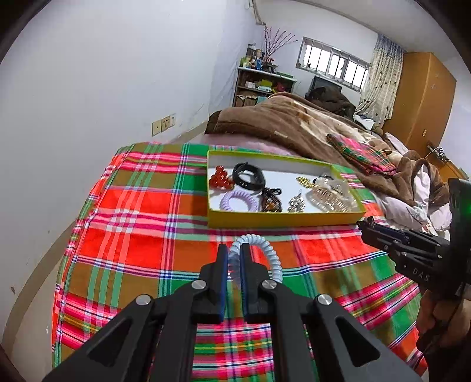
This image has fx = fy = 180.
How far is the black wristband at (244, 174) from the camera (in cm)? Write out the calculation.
True size ≈ 5.6 cm
Endpoints: (233, 169), (265, 184)
Apparent size = sqrt((265 - 233)^2 + (184 - 169)^2) = 35 px
Depth = focal length * true size / apparent size = 180 * 5.6 / 35 = 28.8 cm
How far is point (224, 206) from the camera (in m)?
0.25
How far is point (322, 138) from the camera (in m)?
0.73
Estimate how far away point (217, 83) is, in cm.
151.9
